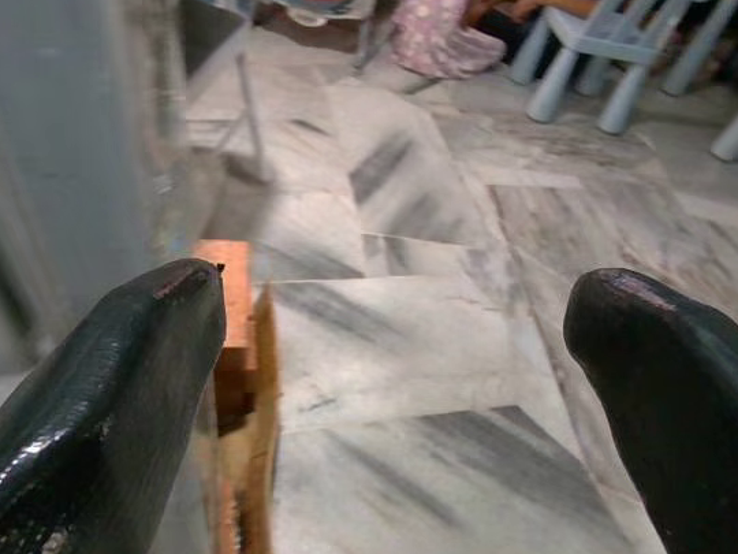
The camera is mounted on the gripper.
The real-world distance between point (x=171, y=333) and point (x=53, y=164) is approximately 7.5 centimetres.
Point (x=427, y=330) is at a depth of 109.3 centimetres.
Of the two, point (x=107, y=424) and point (x=90, y=174), the one nearest the camera is point (x=107, y=424).
Of point (x=614, y=335) and point (x=462, y=334), the one with the larger depth is point (x=462, y=334).
Comparing how far point (x=171, y=333) and point (x=53, y=164) are from the camera, the nearer is point (x=171, y=333).
distance from point (x=462, y=334) to point (x=107, y=424) is roughly 106.8 centimetres
